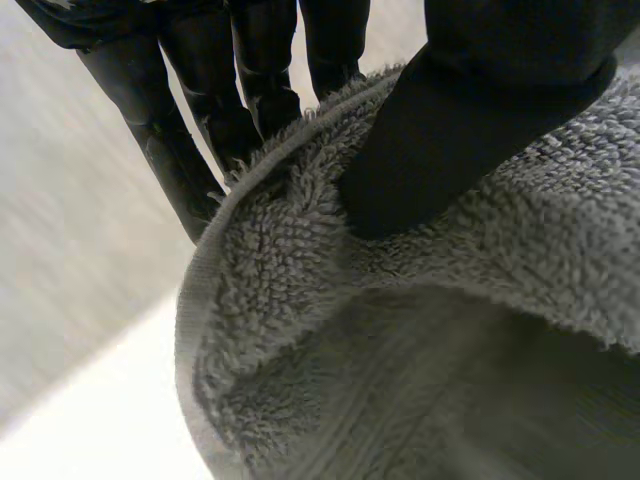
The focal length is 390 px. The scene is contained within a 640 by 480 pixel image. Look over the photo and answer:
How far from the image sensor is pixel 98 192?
58.5 cm

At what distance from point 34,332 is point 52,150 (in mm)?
264

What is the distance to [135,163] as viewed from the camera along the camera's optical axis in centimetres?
60.5

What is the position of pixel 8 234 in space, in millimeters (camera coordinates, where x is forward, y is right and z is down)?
(536, -431, -12)

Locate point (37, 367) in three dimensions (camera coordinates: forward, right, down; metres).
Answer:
(0.569, -0.415, 0.182)

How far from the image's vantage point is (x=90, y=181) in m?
0.578

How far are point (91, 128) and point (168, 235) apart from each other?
192 millimetres

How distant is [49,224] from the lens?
1.832ft

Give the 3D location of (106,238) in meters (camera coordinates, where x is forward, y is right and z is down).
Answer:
(0.597, -0.328, -0.007)

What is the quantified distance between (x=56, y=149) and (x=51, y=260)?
6.28 inches

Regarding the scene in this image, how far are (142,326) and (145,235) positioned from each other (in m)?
0.157

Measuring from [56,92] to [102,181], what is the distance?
13.2 centimetres

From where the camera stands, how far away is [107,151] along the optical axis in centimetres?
58.4

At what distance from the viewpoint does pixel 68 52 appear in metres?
0.545

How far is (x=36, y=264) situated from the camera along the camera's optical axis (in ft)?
1.825

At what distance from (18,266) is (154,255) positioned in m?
0.179

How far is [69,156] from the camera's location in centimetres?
56.1

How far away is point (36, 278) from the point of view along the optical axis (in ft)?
1.831
